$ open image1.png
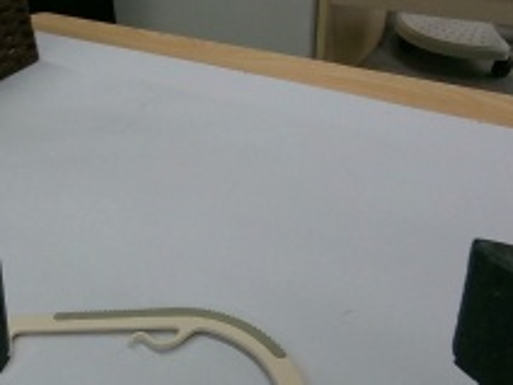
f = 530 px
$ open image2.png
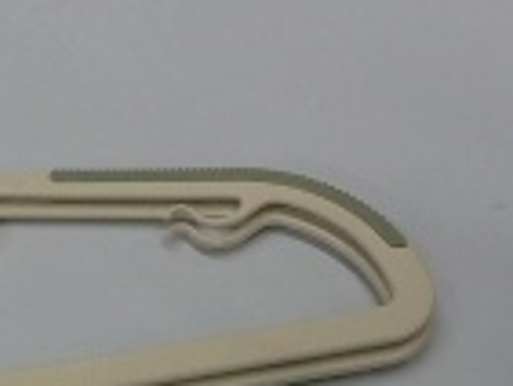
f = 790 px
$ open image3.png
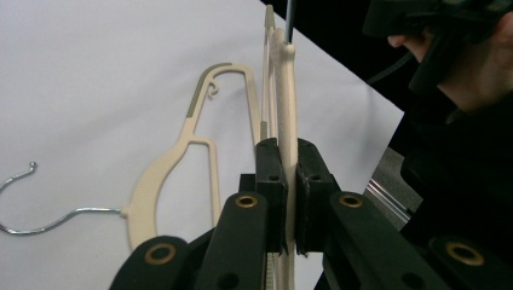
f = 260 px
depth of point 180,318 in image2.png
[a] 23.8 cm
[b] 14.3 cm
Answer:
a
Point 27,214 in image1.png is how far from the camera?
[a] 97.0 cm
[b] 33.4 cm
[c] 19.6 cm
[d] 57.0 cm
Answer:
b
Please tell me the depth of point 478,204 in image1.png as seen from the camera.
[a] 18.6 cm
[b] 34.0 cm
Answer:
b
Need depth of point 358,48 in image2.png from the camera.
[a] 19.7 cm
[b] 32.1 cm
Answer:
b
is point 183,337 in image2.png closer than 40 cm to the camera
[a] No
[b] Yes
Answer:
b
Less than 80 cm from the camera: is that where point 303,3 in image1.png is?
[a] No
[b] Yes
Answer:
a
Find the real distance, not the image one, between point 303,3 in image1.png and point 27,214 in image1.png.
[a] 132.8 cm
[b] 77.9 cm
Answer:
a
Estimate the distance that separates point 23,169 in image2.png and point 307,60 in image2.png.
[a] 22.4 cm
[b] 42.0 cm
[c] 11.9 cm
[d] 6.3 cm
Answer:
c
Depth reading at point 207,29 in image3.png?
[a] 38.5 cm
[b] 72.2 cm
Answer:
a
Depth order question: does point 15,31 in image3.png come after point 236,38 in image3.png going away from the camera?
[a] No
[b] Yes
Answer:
a
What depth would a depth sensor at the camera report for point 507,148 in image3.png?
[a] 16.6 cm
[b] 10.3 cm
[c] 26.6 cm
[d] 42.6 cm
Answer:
c
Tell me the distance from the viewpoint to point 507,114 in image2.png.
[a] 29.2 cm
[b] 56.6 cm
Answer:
a
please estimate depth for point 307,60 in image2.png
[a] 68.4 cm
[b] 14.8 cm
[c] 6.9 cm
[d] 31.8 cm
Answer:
d
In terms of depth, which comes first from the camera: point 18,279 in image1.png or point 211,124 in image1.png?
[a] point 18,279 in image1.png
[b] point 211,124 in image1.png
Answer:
a
